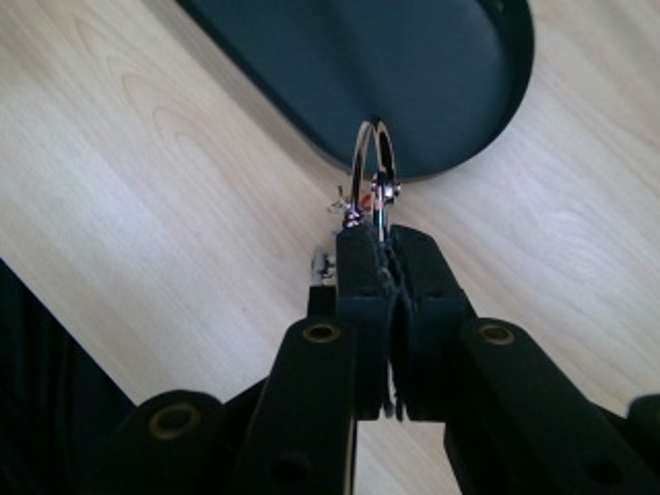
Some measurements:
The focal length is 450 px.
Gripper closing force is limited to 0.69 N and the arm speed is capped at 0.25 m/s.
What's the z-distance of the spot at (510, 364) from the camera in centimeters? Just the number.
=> 6.5
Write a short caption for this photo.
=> Gripper holding shiny metal rings by a dark tray
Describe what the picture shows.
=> A black gripper holds a shiny, curved metal object over a light wood-grain surface, with a dark, rounded tray just beyond it.
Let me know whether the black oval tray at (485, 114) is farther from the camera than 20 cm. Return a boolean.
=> true
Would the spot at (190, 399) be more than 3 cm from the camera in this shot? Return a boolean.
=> true
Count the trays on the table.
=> There is one tray.
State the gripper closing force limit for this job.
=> 0.69 N
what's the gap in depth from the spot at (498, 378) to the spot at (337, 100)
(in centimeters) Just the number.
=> 22.6
